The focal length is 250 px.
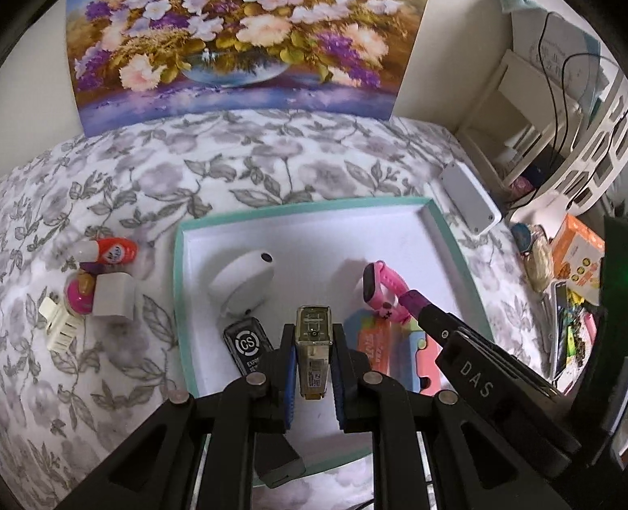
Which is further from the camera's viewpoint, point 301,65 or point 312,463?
point 301,65

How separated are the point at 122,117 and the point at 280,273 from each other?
407 millimetres

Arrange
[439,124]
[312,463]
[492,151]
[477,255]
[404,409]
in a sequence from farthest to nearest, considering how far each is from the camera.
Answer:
[492,151]
[439,124]
[477,255]
[312,463]
[404,409]

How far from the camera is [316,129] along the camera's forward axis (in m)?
0.352

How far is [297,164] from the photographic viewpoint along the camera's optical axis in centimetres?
30.6

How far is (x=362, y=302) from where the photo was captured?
233 millimetres

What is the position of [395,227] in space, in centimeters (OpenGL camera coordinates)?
(9.8, 3.3, -28.5)

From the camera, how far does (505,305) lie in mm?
272

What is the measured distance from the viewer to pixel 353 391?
0.234ft

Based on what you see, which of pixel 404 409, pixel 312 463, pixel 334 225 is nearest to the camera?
pixel 404 409

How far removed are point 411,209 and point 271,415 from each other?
0.290 m

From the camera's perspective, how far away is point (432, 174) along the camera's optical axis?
35.9cm

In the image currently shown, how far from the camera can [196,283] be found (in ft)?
0.691

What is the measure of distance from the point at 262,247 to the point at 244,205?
0.196 feet

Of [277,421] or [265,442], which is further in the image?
[265,442]

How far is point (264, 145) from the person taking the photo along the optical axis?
31.3 cm

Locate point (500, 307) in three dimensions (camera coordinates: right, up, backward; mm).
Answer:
(262, -69, -268)

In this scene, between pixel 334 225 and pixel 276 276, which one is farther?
pixel 334 225

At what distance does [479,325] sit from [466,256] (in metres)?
0.104

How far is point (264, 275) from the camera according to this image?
193 mm

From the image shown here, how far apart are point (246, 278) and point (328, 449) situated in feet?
0.531

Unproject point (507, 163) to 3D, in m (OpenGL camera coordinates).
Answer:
(0.648, 0.318, -0.606)

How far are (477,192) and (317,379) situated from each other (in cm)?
33.7
